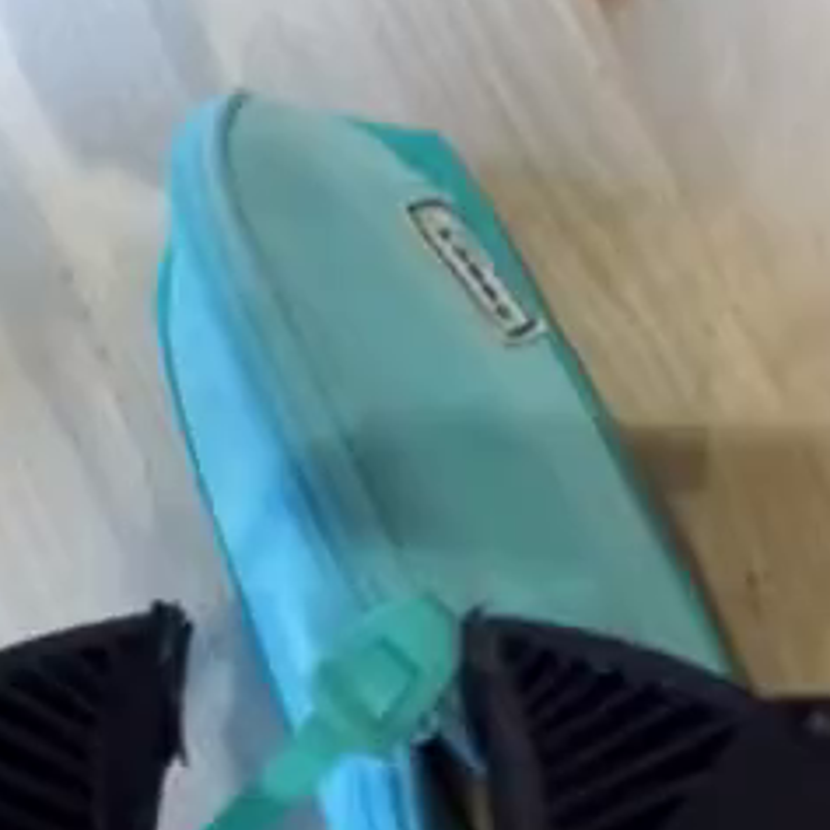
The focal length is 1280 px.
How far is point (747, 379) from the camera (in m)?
0.284
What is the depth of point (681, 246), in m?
0.285
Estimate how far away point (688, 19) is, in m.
0.281
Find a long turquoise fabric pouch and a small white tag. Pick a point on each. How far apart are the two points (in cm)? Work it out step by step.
Long turquoise fabric pouch: pixel (418, 485), depth ≈ 22.5 cm
Small white tag: pixel (443, 229), depth ≈ 24.6 cm
Difference in the image plane ≈ 5.1 cm
Depth difference = 24.6 - 22.5 = 2.1 cm
Total distance = √(difference in the image plane² + depth difference²) = √(5.1² + 2.1²) = 5.5 cm
